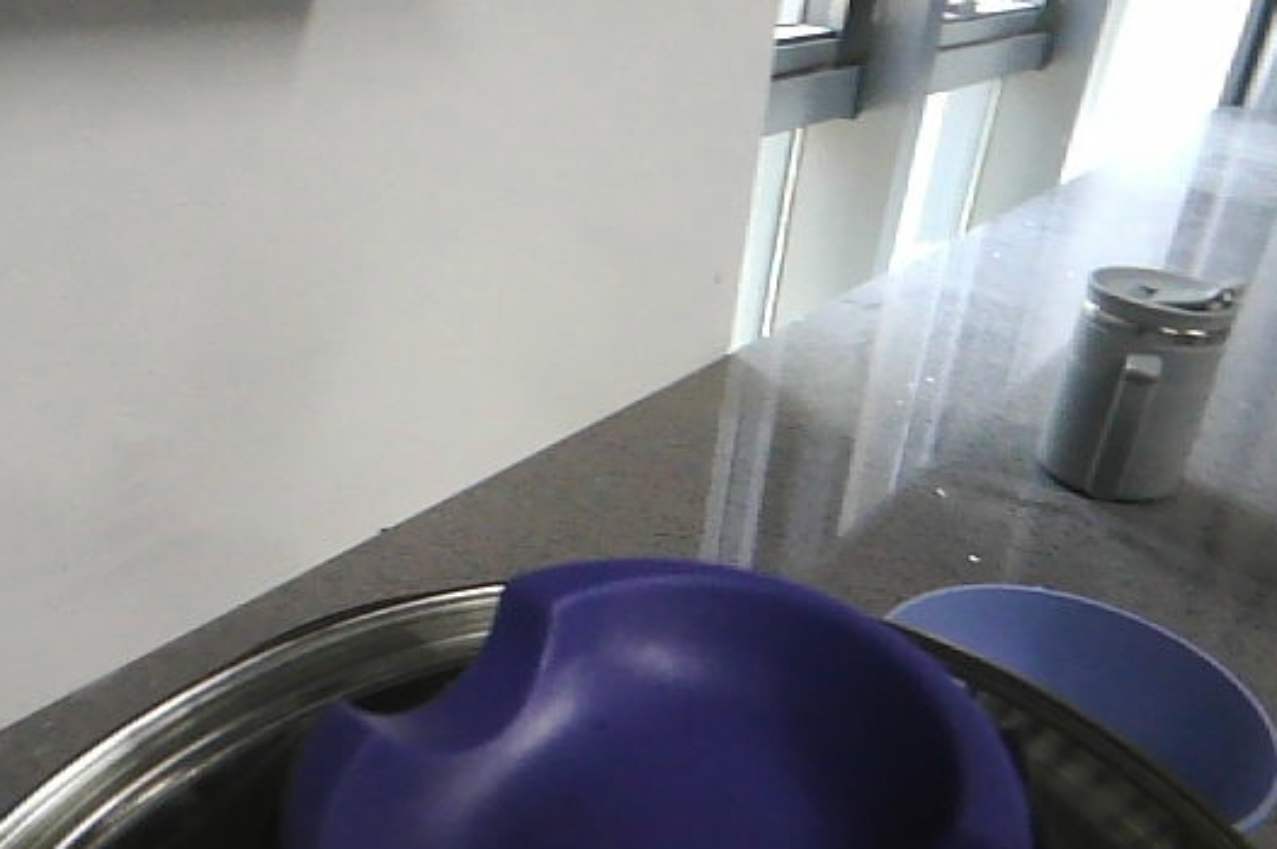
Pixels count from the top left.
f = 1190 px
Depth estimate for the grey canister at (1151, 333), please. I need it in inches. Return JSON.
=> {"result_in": 27}
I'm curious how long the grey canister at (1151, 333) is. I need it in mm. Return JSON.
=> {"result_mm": 147}
